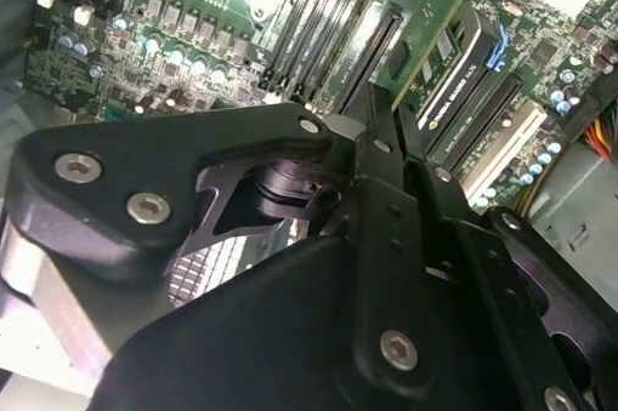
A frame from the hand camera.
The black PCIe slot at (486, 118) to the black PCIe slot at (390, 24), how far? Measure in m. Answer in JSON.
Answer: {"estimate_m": 0.084}
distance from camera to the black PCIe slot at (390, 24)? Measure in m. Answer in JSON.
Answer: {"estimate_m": 0.270}
